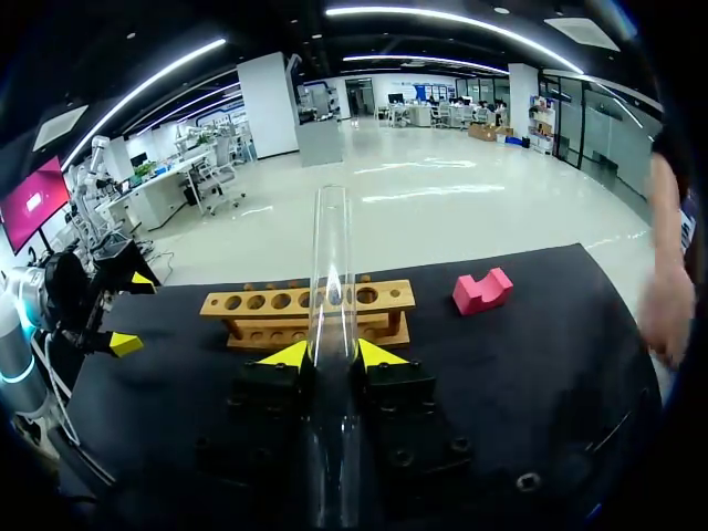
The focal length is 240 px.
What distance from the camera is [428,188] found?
2.530 metres

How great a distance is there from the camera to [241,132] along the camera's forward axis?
4.502 metres

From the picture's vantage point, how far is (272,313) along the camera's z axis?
22.5cm

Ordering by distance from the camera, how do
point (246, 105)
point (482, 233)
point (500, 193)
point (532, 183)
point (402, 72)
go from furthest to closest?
1. point (402, 72)
2. point (246, 105)
3. point (532, 183)
4. point (500, 193)
5. point (482, 233)

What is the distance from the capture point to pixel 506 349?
22.7cm

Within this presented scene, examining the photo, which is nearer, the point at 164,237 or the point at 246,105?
the point at 164,237

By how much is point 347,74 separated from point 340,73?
0.221 metres

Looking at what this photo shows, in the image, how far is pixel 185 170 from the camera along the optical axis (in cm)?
253.2

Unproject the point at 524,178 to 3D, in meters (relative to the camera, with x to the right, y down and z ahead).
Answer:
(2.880, -1.234, 2.639)

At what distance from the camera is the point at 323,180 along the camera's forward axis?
304.6 cm

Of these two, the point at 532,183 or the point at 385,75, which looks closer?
the point at 532,183

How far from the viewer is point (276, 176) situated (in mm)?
3509

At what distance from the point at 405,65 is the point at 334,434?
294.32 inches

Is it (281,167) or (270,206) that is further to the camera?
(281,167)

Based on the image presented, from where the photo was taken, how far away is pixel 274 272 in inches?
66.33

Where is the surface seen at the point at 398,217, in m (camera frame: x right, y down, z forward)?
(0.547, -0.376, 2.107)

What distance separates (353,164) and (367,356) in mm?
3706

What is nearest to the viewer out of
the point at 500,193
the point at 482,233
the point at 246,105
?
the point at 482,233

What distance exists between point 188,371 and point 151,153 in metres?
6.947

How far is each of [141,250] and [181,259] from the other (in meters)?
0.911

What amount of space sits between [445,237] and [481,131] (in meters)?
4.616

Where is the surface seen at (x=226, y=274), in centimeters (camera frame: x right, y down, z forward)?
(-91.3, 13.7, 172.7)

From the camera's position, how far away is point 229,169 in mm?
2710
